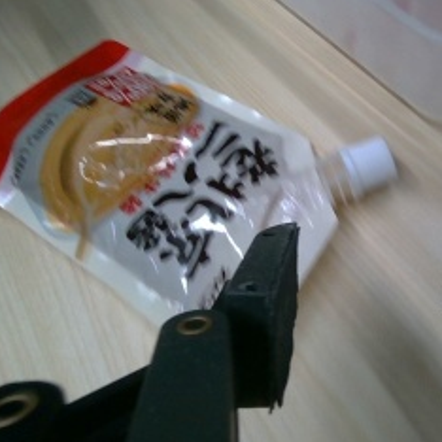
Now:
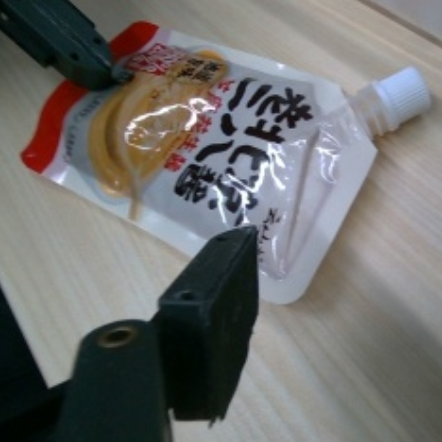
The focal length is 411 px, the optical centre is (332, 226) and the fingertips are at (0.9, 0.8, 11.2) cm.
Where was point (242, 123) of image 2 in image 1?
[206, 174]
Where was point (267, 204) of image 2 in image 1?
[219, 262]
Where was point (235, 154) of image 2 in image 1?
[194, 205]
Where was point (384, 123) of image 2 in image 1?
[348, 192]
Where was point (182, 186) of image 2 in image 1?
[134, 230]
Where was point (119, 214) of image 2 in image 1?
[65, 250]
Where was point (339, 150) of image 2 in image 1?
[299, 213]
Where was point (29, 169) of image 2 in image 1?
out of view
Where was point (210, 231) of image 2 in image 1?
[159, 282]
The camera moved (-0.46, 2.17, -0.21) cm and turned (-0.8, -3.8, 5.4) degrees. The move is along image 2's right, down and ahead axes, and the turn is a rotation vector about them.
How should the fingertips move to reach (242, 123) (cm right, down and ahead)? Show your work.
Match in image 1: (206, 174)
Lens distortion: small
Without the rotation = (206, 174) rotated by (0.8, 3.8, -5.4) degrees = (231, 180)
Parallax in y = 180 − 123 = 57 px
Pixels from centre = 180 − 226 = -46 px
Depth = (focal length × move down − pixels from centre × move ahead) / parallax = (411 × 2.17 − (-46) × (-0.21)) / 57 = (891.87 − 9.66) / 57 = 882.21 / 57 = 15.5 cm
Right of the camera = (x − centre x) × depth / focal length = (242 − 332) × 15.5 / 411 = -3.4 cm
Down from the camera = (y − centre y) × depth / focal length = (123 − 226) × 15.5 / 411 = -3.9 cm
Offset = (right, down, depth) − fingertips = (-3.4, -3.9, 15.5) − (0.9, 0.8, 11.2) = (-4.3, -4.7, 4.3) cm
Between the fingers? no
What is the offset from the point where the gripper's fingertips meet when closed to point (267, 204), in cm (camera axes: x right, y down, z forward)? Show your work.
Match in image 1: (219, 262)
Lens distortion: small
Without the rotation = (219, 262) rotated by (0.8, 3.8, -5.4) degrees = (251, 265)
Parallax in y = 265 − 204 = 61 px
Pixels from centre = 265 − 226 = 39 px
Depth = (focal length × move down − pixels from centre × move ahead) / parallax = (411 × 2.17 − 39 × (-0.21)) / 61 = (891.87 − (-8.19)) / 61 = 900.06 / 61 = 14.8 cm
Right of the camera = (x − centre x) × depth / focal length = (267 − 332) × 14.8 / 411 = -2.3 cm
Down from the camera = (y − centre y) × depth / focal length = (204 − 226) × 14.8 / 411 = -0.8 cm
Offset = (right, down, depth) − fingertips = (-2.3, -0.8, 14.8) − (0.9, 0.8, 11.2) = (-3.2, -1.6, 3.6) cm
Between the fingers? no
